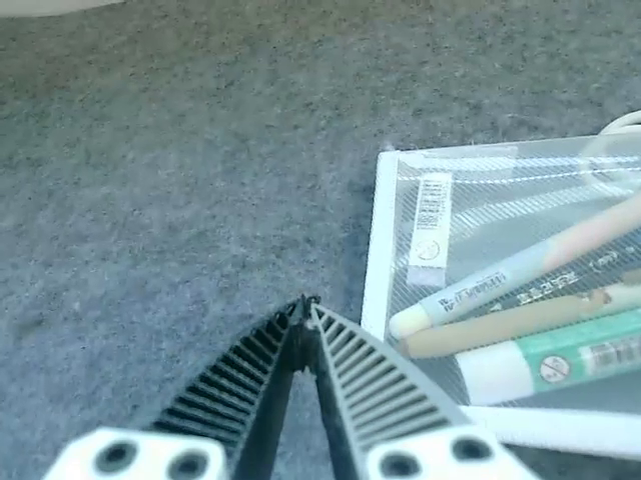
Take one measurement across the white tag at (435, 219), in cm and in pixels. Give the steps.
Actual size ≈ 1.8 cm
Edges: (415, 218), (450, 221)
Size in the image = √((450 − 415)² + (221 − 218)²) = 35 px
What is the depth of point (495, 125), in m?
0.244
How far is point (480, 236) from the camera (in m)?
0.209
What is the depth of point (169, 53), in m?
0.373
